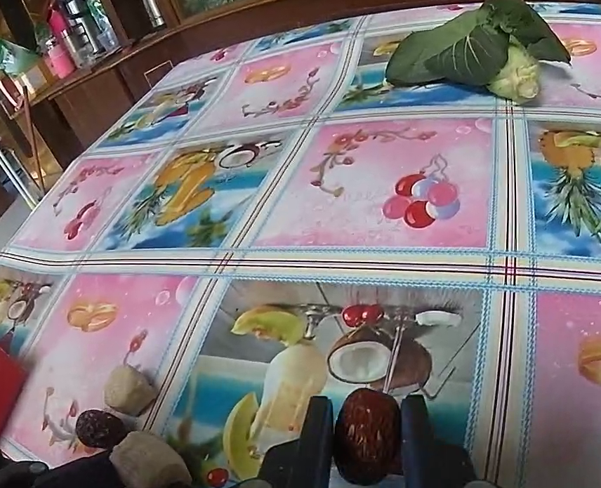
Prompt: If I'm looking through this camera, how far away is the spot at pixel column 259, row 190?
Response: ~0.276 metres

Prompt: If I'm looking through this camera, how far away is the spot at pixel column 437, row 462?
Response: ~0.080 metres

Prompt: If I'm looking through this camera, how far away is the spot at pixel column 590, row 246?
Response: ~0.162 metres

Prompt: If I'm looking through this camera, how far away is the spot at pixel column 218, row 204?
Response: ~0.280 metres

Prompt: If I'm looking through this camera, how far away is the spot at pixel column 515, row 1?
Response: ~0.235 metres

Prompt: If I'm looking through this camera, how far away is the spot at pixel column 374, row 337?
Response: ~0.168 metres

